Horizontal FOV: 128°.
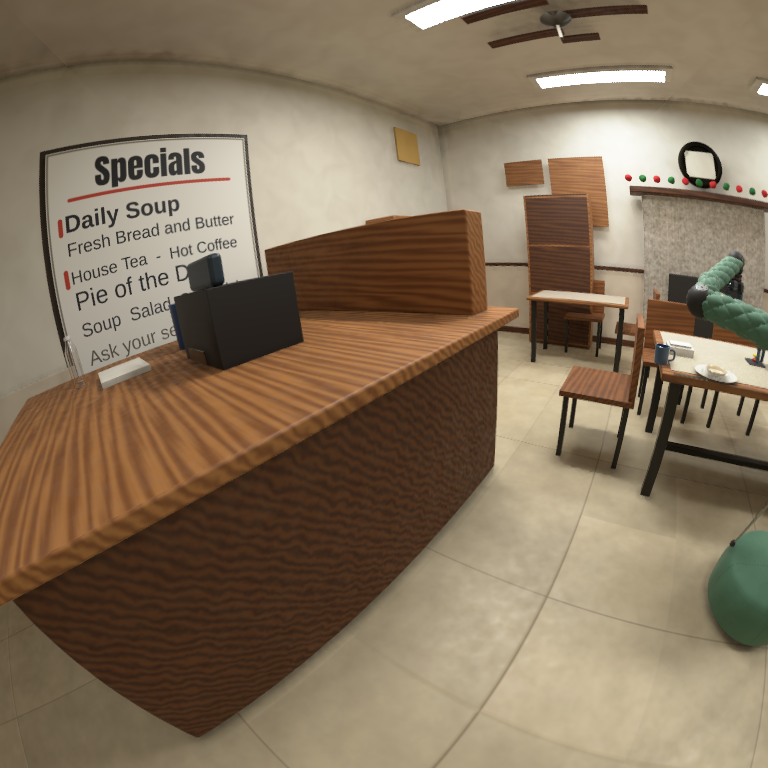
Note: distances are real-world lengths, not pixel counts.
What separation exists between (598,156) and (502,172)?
1434mm

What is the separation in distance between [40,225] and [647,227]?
5.754 metres

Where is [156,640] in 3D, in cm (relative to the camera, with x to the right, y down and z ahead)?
(-54.5, 61.5, 52.8)

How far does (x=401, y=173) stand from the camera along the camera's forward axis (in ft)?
12.874

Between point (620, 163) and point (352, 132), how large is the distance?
132.53 inches

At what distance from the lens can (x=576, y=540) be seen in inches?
52.15

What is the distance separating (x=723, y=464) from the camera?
4.714ft

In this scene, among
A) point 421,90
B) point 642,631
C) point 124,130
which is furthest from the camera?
point 421,90

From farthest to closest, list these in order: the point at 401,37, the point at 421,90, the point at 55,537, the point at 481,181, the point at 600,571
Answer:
the point at 481,181 > the point at 421,90 > the point at 401,37 > the point at 600,571 > the point at 55,537

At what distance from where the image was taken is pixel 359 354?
1.131 metres

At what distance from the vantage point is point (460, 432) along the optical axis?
150.4 centimetres

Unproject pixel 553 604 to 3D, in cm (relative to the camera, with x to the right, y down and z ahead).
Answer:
(67.2, 87.4, 104.7)

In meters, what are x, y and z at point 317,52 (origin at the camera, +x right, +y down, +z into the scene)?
(-0.605, -3.018, 2.038)

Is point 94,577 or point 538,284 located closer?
point 94,577

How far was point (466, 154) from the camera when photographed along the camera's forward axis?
4272 millimetres

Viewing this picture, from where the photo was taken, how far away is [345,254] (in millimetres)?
1903

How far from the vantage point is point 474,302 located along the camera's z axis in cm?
152.7

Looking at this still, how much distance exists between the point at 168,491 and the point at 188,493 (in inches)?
1.55

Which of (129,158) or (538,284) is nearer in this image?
(129,158)

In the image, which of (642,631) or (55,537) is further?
(642,631)

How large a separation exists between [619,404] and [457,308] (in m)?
1.065

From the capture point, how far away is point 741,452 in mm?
1460

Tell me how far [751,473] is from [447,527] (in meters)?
2.132
